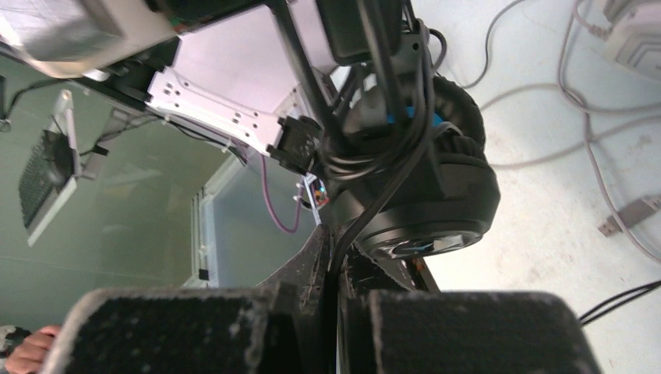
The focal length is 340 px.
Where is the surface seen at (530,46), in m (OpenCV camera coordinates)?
(0.265, -0.190, 0.446)

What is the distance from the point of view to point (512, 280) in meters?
0.374

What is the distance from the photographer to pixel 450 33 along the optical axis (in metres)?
0.548

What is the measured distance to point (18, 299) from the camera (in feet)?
4.022

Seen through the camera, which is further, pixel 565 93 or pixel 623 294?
pixel 565 93

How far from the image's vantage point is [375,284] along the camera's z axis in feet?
0.258

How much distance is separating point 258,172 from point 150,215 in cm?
75.5

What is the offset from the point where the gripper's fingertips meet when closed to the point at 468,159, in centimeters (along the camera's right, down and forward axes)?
(7.1, -3.2, 2.4)

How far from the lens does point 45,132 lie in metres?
0.663

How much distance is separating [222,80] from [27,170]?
19.21 inches

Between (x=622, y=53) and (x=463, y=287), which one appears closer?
(x=622, y=53)

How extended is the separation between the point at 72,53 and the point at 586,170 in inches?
17.22

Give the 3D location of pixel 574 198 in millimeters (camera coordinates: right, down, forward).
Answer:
(259, 12, 358)

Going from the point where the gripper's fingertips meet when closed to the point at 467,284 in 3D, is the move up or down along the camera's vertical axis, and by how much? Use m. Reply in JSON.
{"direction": "down", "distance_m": 0.100}

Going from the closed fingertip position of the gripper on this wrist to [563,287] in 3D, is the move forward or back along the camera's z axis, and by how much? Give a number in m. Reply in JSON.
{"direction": "forward", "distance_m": 0.190}

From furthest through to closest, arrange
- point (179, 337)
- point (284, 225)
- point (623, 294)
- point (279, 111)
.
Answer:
1. point (279, 111)
2. point (284, 225)
3. point (623, 294)
4. point (179, 337)

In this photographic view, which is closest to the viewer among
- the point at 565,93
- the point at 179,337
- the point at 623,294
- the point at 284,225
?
the point at 179,337

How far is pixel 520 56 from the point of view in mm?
452

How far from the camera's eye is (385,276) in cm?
8.4

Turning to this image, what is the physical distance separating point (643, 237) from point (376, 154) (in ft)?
1.055

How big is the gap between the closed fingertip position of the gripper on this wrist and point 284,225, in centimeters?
56.2

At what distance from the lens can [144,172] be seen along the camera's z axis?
4.035ft

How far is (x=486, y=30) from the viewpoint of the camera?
50.3cm

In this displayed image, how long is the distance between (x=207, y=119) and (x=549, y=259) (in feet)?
1.591

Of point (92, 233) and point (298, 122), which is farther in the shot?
point (92, 233)

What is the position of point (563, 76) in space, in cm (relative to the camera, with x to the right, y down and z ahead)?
(28.1, -13.5, 40.5)

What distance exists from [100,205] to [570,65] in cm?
143.6
